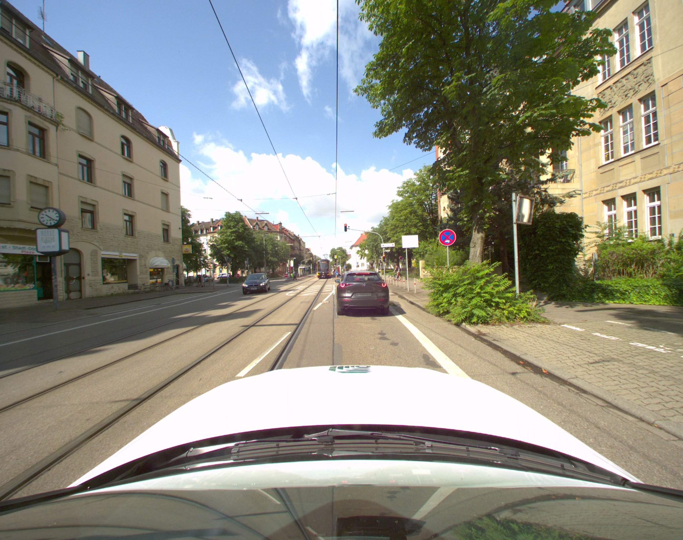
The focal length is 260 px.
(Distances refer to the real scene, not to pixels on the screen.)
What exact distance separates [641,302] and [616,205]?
7061mm

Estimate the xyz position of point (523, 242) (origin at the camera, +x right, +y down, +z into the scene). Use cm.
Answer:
(676, -97, 975)

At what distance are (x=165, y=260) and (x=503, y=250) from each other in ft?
98.3

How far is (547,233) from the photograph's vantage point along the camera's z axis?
28.9 ft

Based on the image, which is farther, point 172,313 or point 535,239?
point 172,313

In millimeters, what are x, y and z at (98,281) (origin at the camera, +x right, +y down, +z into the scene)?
(-19044, 1006, 19633)

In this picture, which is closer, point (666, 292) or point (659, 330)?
point (659, 330)

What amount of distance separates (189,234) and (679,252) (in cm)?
4655

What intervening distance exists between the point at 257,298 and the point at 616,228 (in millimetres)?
18387

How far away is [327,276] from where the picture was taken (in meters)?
45.5

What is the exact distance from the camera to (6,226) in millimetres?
13663

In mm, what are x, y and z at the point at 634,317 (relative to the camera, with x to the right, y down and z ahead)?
(6872, 1152, 6099)

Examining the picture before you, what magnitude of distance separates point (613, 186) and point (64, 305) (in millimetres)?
30339

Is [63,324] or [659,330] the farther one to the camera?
[63,324]

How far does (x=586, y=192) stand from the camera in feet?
45.5

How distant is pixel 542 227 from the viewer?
8922 mm

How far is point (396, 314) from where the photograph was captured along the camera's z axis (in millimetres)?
8815

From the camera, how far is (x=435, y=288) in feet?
27.6

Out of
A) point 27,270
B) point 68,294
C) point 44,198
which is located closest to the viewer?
point 44,198

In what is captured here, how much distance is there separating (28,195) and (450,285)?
74.2 feet

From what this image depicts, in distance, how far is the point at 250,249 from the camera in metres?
49.6

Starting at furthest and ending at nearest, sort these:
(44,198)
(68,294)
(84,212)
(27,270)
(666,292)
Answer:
(84,212) > (68,294) > (27,270) > (44,198) > (666,292)

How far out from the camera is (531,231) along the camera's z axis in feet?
30.6
